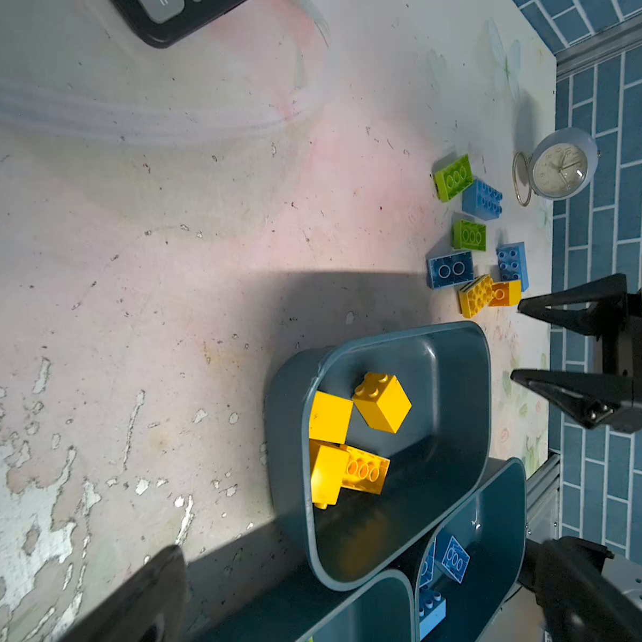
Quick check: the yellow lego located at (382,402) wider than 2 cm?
yes

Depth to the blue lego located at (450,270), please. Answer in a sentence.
The camera sees the blue lego located at (450,270) at a depth of 40.5 cm.

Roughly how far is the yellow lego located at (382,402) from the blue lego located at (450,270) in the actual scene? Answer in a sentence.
The blue lego located at (450,270) lies at a distance from the yellow lego located at (382,402) of about 17.8 cm.

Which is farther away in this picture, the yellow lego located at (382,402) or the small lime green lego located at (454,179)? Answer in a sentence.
Between the yellow lego located at (382,402) and the small lime green lego located at (454,179), the greater distance from the camera belongs to the small lime green lego.

